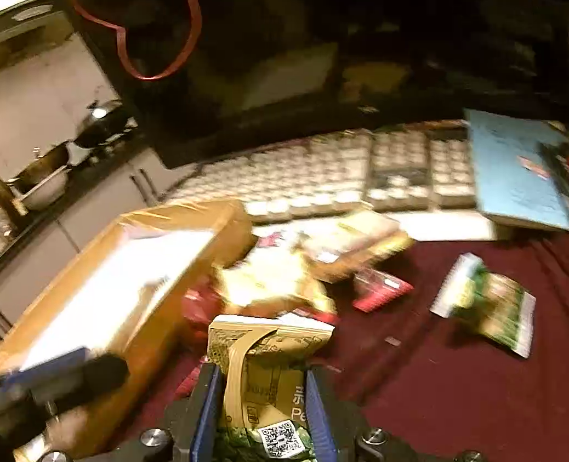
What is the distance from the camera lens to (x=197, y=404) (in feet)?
0.281

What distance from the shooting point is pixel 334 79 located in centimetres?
37.9

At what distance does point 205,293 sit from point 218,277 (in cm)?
1.8

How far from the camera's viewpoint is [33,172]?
3.420ft

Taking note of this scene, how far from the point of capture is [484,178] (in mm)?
256

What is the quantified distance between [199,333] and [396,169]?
25.0 centimetres

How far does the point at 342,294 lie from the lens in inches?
9.76

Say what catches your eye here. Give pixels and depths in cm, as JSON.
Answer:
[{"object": "dark monitor", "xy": [307, 47], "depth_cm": 35.8}, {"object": "white keyboard", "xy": [334, 173], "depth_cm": 36.6}, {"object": "green snack packet", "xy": [488, 310], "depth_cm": 17.4}, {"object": "cloth", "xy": [499, 431], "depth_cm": 12.5}, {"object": "blue notebook", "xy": [521, 173], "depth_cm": 25.3}, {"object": "open cardboard box", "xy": [120, 294], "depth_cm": 35.4}]

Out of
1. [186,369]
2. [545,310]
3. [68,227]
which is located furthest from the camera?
[68,227]

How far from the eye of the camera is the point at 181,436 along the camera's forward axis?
7.1cm

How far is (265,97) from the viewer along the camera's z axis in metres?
0.425

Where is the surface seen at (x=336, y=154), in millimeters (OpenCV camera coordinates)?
(61, -92, 391)

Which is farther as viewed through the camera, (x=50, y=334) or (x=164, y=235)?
(x=164, y=235)

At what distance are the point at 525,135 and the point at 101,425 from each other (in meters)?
0.473

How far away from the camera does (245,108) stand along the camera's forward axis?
447 millimetres

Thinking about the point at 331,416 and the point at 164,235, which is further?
the point at 164,235

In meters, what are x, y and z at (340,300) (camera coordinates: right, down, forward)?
(0.042, 0.050, 0.244)

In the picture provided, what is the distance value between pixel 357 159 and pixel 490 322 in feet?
0.785
